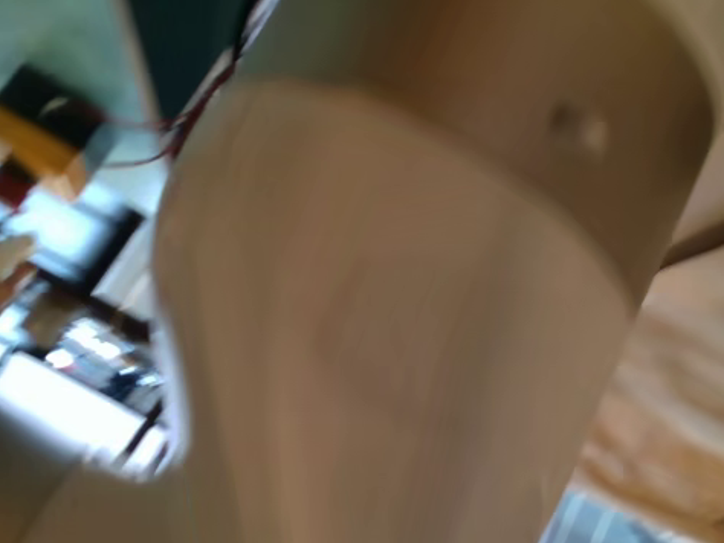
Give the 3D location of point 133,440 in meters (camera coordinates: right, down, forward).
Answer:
(-0.523, 0.386, 2.156)

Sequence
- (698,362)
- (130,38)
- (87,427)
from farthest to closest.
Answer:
(87,427) > (130,38) > (698,362)

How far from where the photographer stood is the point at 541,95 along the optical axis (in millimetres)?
142

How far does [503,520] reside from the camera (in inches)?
5.19

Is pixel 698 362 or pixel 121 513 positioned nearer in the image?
pixel 121 513

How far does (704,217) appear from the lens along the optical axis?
302 millimetres

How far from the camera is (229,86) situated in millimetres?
161

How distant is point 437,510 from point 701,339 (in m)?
0.295

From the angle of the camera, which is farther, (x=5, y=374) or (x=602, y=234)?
(x=5, y=374)

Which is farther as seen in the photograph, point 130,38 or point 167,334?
point 130,38

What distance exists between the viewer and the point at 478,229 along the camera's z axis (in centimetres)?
13.5

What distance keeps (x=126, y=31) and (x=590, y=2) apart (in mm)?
518

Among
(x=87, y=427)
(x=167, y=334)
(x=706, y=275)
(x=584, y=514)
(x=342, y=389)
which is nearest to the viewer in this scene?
(x=342, y=389)

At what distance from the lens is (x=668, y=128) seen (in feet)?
0.502

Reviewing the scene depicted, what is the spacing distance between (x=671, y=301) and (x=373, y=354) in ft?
0.884

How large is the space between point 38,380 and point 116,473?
227.4 centimetres

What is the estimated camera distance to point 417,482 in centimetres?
12.5

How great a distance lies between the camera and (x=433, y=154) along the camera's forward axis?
13.7cm

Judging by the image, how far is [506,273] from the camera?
0.135m

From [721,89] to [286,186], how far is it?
0.268 ft

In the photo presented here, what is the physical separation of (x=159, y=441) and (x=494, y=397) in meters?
2.108

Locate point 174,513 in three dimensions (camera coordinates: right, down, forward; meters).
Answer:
(-0.027, 0.035, 0.137)

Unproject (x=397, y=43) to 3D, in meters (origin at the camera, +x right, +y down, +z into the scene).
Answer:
(0.006, -0.036, 0.144)
